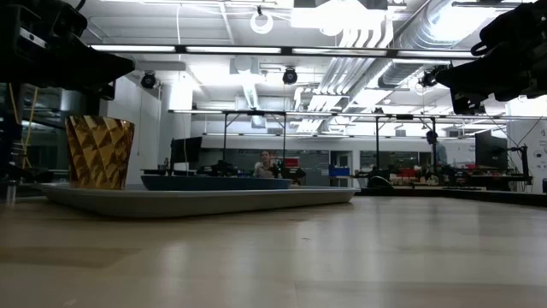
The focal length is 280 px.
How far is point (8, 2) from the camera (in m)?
0.368
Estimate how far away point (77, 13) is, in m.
0.388
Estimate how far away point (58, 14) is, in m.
0.363
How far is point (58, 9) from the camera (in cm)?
35.8
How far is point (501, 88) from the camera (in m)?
0.341
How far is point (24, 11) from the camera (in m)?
0.294
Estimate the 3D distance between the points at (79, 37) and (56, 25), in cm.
5.0
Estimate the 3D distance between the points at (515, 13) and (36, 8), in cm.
61.3
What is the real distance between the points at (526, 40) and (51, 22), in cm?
59.7
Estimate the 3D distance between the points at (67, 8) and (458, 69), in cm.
52.0
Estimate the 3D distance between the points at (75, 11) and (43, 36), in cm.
6.2
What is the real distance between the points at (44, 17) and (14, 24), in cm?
8.7
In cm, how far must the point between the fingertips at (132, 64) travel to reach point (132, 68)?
0.6
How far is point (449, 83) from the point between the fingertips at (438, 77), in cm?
1.5
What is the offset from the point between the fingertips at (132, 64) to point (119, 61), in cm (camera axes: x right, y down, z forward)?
-1.3, -0.2, -0.8
